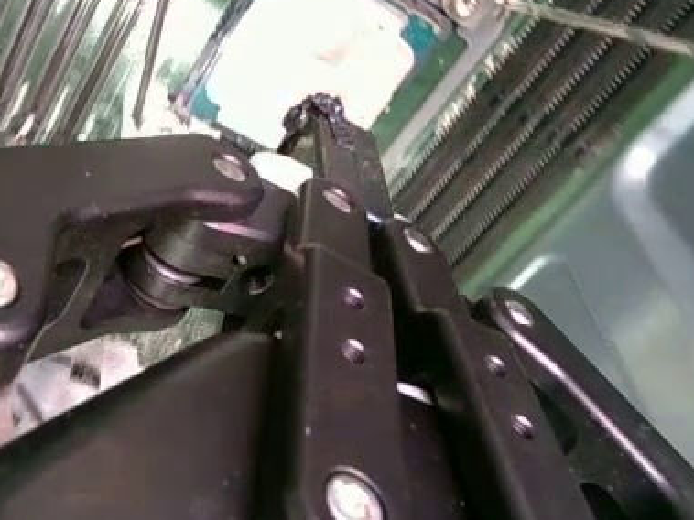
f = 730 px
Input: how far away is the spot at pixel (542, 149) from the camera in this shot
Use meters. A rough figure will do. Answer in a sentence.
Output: The spot at pixel (542, 149) has a depth from the camera of 0.21 meters.
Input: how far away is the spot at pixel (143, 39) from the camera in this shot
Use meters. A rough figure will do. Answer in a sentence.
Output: The spot at pixel (143, 39) has a depth from the camera of 0.18 meters.
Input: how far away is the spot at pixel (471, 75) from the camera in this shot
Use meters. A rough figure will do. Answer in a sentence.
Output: The spot at pixel (471, 75) has a depth from the camera of 0.20 meters.
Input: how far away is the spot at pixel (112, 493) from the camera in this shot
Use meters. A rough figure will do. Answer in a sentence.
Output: The spot at pixel (112, 493) has a depth from the camera of 0.06 meters.
